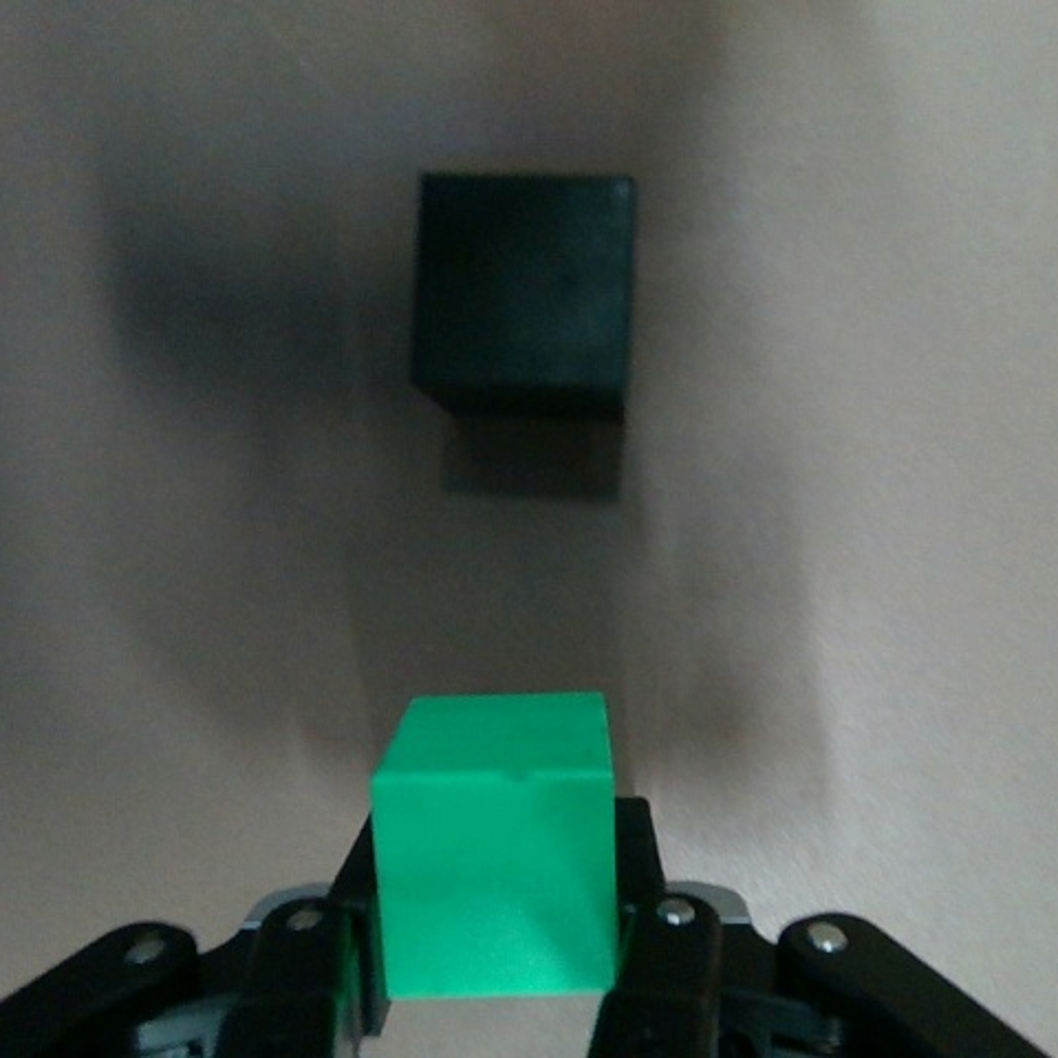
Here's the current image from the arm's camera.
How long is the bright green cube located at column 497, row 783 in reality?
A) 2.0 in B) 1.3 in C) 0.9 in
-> A
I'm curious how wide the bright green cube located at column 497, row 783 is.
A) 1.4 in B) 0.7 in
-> A
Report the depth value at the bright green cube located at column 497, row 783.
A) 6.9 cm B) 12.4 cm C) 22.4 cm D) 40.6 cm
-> B
